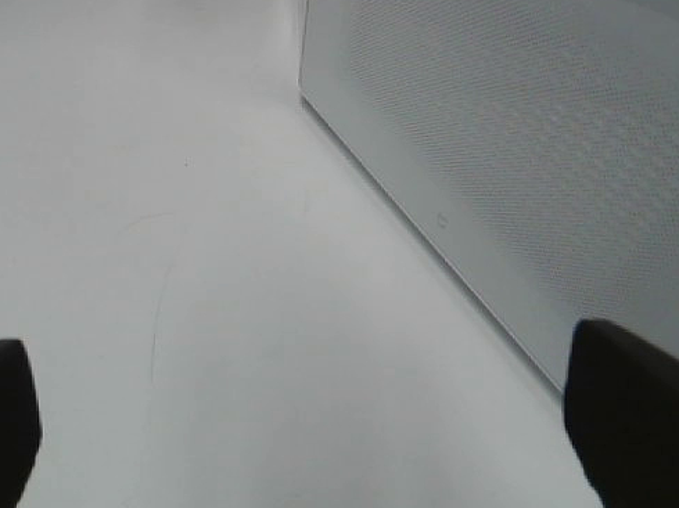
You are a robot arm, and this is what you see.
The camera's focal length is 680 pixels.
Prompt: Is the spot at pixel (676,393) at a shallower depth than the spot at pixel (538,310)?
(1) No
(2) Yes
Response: 2

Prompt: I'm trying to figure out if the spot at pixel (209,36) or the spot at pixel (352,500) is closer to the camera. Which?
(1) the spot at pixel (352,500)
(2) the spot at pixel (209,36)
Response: 1

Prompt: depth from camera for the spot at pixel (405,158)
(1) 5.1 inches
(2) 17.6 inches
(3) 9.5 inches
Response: 2

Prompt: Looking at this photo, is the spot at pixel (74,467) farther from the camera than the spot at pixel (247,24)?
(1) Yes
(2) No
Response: 2

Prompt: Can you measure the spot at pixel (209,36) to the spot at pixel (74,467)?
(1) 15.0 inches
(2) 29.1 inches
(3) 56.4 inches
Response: 1

